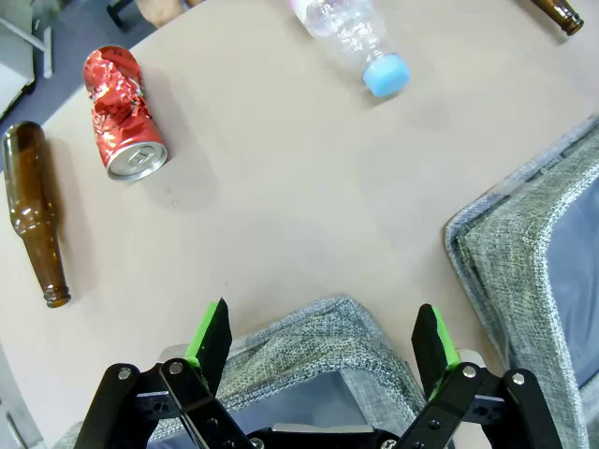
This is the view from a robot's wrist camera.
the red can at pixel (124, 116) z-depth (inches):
9.1
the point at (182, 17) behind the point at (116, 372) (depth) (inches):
7.8
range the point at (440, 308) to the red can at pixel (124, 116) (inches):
11.0
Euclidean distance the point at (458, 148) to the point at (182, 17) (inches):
11.5
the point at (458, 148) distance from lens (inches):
9.2
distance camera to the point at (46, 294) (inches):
9.8
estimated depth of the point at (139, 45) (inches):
11.4
